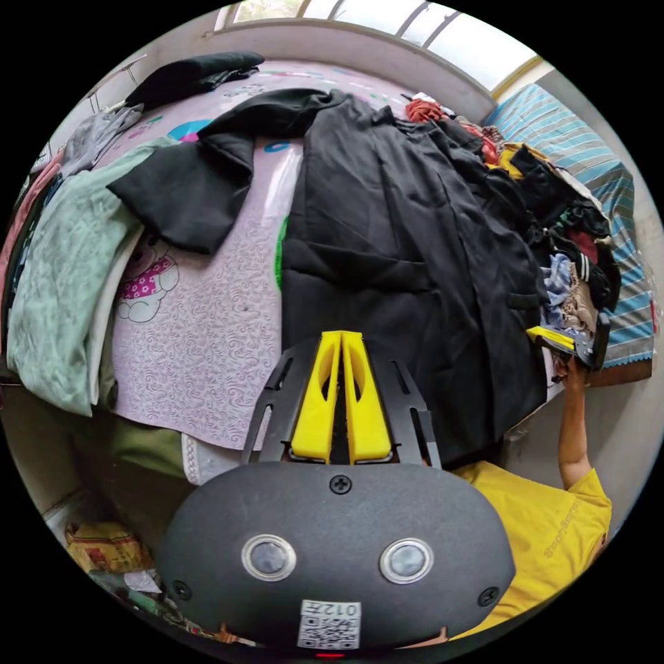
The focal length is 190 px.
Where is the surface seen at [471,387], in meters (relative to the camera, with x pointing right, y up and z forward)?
(0.207, -0.077, 0.246)

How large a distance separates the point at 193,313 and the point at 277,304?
0.288ft

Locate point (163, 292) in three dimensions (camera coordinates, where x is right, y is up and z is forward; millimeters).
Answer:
(-183, 47, 156)

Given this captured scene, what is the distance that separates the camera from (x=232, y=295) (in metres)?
0.170

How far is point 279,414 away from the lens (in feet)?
0.238

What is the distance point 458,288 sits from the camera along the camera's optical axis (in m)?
0.255

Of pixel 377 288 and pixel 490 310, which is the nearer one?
pixel 377 288

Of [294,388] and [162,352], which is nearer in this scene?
[294,388]

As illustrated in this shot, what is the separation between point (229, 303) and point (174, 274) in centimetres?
8.3

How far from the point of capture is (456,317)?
0.806ft

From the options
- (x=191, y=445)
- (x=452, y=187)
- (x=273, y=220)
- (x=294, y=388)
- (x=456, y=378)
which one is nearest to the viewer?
(x=294, y=388)

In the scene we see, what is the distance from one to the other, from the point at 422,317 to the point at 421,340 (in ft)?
0.093

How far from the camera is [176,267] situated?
0.538 ft

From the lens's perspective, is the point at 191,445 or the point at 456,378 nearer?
the point at 191,445

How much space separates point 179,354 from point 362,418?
0.597 feet

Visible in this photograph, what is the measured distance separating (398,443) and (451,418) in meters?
0.234

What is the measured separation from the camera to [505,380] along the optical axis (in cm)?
27.5

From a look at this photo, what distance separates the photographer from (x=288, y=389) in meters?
0.083

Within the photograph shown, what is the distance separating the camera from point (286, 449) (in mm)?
63

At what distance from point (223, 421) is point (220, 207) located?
24.4cm

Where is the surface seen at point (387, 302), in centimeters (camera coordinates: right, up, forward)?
(5.9, 3.8, 21.1)

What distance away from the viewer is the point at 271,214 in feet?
0.621

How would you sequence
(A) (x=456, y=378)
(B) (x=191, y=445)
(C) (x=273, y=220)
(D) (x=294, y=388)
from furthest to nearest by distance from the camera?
(A) (x=456, y=378)
(C) (x=273, y=220)
(B) (x=191, y=445)
(D) (x=294, y=388)
